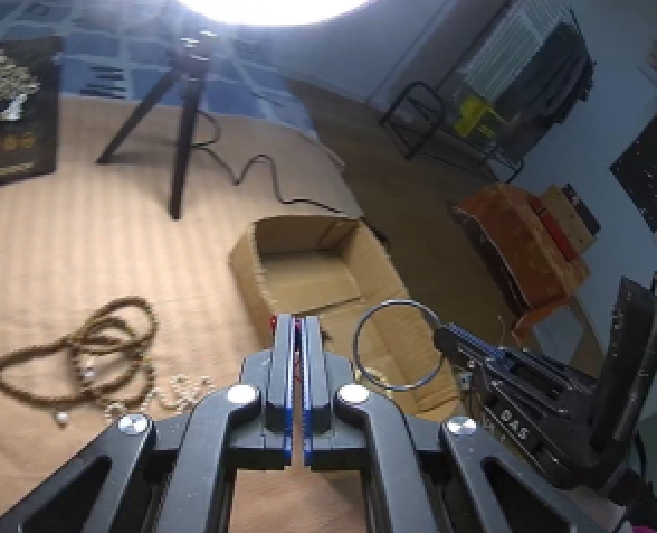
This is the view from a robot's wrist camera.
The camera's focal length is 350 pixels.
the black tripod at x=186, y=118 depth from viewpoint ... 309 millimeters
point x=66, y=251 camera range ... 258 millimeters
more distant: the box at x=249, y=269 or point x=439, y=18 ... Point x=439, y=18
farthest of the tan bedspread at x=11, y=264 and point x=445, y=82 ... Point x=445, y=82
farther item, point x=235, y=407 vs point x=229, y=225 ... Point x=229, y=225
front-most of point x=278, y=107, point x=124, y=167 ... Point x=124, y=167
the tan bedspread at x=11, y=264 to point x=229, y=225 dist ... 253 millimeters
